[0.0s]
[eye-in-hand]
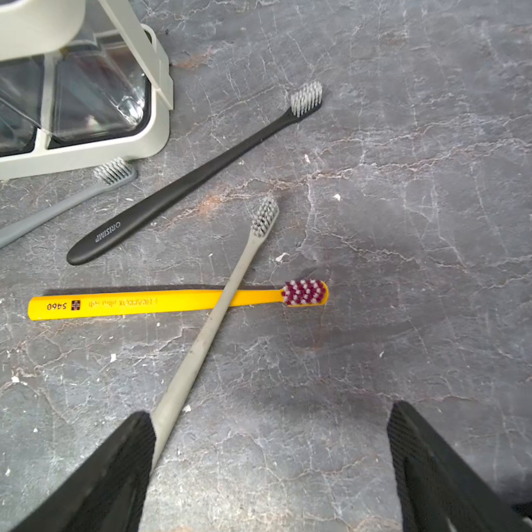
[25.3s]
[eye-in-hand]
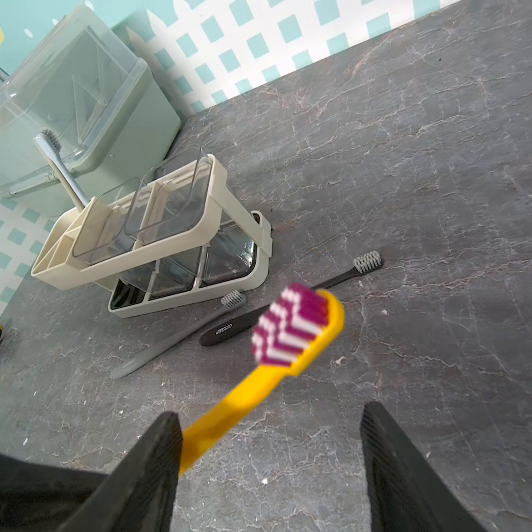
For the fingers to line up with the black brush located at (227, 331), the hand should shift 1.5 in left.
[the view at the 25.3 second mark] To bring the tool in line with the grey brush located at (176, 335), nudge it left.
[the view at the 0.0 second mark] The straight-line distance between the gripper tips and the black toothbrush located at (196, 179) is 5.7 in.
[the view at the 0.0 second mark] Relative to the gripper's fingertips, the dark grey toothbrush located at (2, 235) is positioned 6.9 in left, 0.5 in up and 4.8 in forward.
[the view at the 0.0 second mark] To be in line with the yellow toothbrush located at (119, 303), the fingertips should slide 3.4 in left.
